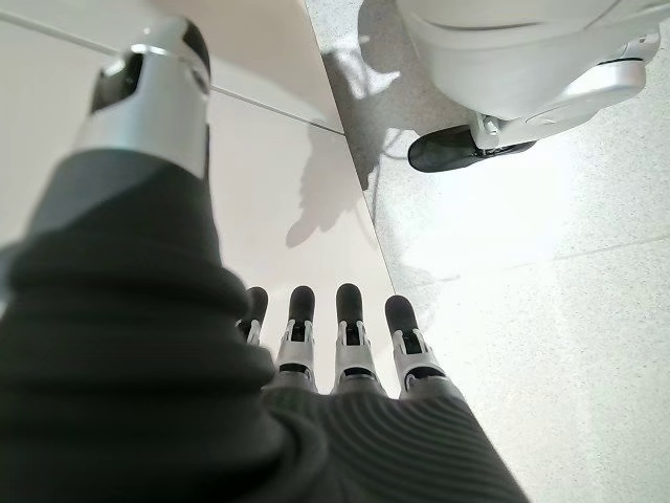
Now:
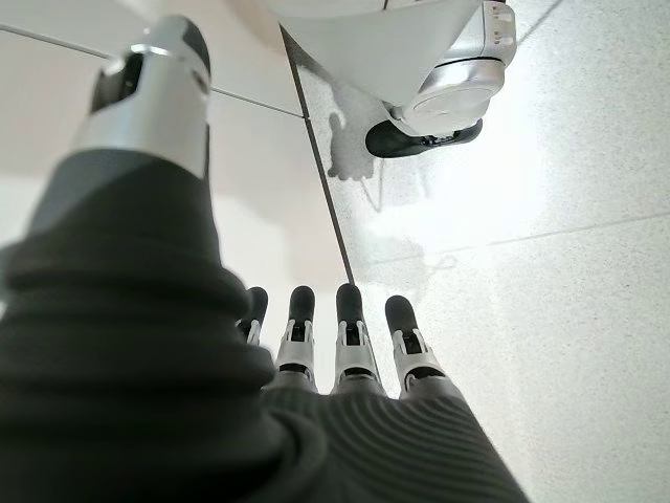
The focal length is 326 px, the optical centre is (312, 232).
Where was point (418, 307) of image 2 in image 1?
[471, 329]
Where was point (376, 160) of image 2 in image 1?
[419, 175]
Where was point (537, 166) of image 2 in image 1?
[601, 173]
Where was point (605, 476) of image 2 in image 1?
out of view
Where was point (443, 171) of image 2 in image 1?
[495, 183]
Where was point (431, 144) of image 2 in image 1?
[484, 155]
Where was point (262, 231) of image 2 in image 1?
[328, 259]
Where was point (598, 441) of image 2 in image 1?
out of view
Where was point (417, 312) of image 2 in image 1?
[471, 336]
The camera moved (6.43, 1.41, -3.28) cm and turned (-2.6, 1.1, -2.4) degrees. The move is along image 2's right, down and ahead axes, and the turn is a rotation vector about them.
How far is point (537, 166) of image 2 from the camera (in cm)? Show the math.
Match in image 1: (601, 173)
Lens distortion: too large to triangulate
Depth ≈ 54.8 cm
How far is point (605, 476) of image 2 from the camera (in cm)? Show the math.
Match in image 1: out of view, so can't triangulate
Depth ≈ 63.0 cm
